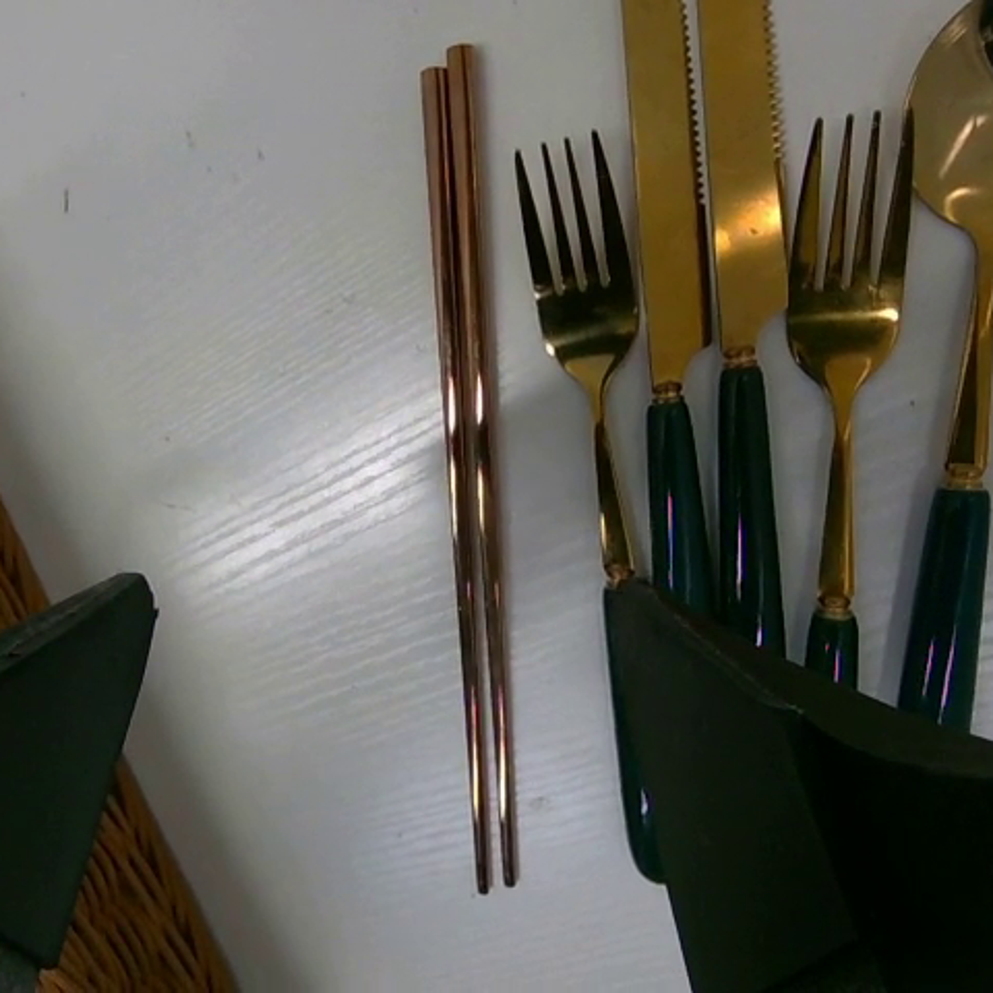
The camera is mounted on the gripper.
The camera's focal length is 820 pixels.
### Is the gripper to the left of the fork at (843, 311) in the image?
Yes

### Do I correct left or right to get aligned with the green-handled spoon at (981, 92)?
Right

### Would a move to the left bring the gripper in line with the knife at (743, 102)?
No

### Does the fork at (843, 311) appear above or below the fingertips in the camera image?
Above

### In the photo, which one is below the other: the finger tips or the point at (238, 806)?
The point at (238, 806)

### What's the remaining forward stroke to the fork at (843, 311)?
6.9cm

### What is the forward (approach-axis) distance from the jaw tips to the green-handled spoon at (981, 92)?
8.8cm

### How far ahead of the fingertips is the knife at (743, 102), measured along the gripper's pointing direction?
10.5cm

